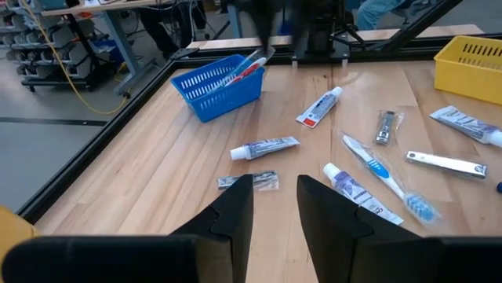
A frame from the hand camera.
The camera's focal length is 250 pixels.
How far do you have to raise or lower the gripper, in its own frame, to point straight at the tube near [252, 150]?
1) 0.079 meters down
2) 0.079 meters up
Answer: 1
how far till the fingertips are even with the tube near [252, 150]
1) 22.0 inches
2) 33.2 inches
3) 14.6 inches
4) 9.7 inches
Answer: 4
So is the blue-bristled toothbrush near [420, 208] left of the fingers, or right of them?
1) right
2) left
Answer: 1
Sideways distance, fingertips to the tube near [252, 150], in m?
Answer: 0.012 meters to the left
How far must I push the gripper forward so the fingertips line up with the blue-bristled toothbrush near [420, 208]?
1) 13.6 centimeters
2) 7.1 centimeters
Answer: 1
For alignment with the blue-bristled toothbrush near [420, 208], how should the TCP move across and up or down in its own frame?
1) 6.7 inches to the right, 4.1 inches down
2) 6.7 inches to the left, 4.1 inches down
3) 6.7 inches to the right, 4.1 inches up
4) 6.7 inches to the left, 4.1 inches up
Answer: 1
